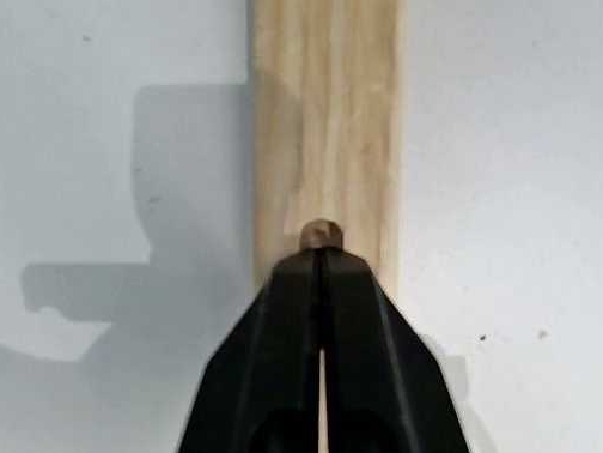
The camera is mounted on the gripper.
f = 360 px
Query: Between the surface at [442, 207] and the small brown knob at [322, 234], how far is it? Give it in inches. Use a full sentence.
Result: The Euclidean distance from the small brown knob at [322, 234] to the surface at [442, 207] measures 1.3 in.
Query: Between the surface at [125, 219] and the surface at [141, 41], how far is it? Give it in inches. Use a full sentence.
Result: The Euclidean distance from the surface at [141, 41] to the surface at [125, 219] measures 2.0 in.
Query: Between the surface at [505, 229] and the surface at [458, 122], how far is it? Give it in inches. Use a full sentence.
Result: The Euclidean distance from the surface at [458, 122] to the surface at [505, 229] measures 1.3 in.
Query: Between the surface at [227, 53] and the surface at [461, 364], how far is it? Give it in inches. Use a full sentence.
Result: The Euclidean distance from the surface at [461, 364] to the surface at [227, 53] measures 4.3 in.
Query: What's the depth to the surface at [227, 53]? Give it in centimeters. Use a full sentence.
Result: The estimated depth of the surface at [227, 53] from the camera is 10.4 cm.
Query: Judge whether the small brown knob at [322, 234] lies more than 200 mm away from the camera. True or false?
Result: False.
